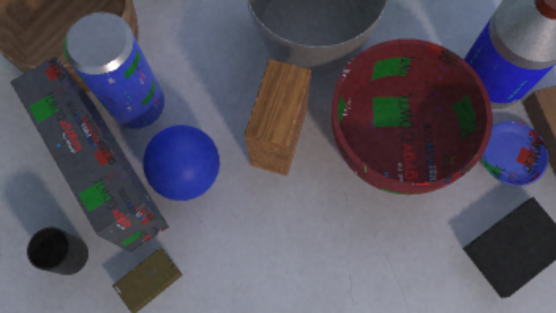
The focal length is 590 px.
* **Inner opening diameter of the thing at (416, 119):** 12.9 centimetres
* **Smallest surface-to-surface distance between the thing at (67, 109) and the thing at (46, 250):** 2.9 centimetres
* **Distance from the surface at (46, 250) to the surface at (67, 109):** 13.5 centimetres
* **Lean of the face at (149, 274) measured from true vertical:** 90 degrees
